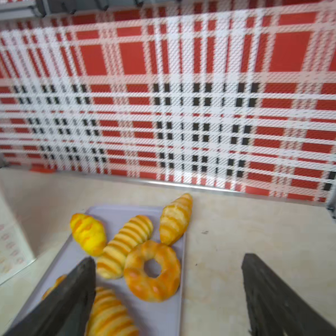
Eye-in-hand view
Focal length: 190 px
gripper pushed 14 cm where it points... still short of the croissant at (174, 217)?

yes

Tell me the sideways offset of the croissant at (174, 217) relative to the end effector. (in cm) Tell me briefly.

1.6 cm to the right, approximately.

